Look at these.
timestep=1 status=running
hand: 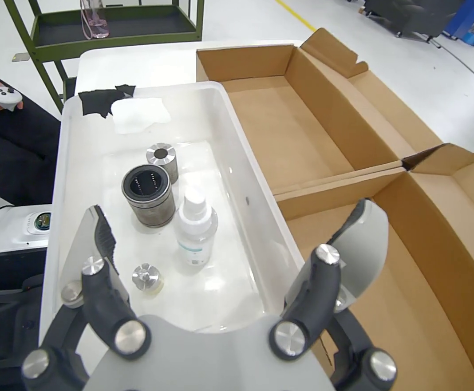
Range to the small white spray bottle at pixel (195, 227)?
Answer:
6 inches
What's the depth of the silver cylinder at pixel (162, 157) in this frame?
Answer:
10 inches
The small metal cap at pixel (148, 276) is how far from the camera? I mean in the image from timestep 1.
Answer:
8 inches
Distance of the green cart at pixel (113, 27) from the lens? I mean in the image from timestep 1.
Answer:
33 inches
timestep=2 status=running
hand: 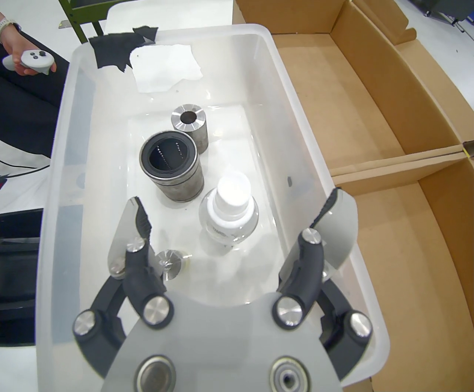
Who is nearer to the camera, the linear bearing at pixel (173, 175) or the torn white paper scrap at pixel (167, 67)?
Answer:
the linear bearing
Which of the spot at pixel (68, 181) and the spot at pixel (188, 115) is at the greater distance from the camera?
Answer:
the spot at pixel (188, 115)
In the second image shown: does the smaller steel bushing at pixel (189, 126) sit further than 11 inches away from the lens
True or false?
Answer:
false
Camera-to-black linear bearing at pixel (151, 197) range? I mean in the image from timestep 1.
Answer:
8 inches
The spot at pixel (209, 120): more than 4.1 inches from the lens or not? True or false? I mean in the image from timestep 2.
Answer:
true
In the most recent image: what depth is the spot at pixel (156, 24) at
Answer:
13 inches
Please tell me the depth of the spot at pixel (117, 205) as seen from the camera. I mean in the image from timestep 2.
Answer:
8 inches
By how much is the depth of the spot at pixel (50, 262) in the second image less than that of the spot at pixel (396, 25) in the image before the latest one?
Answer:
95 inches
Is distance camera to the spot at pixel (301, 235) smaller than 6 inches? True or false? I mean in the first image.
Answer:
false
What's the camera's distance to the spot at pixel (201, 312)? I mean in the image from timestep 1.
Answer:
9 inches
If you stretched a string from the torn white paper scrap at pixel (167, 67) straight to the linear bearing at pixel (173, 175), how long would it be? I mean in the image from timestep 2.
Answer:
5 inches
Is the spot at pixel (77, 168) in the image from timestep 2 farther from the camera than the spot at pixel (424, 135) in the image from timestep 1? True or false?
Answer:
false
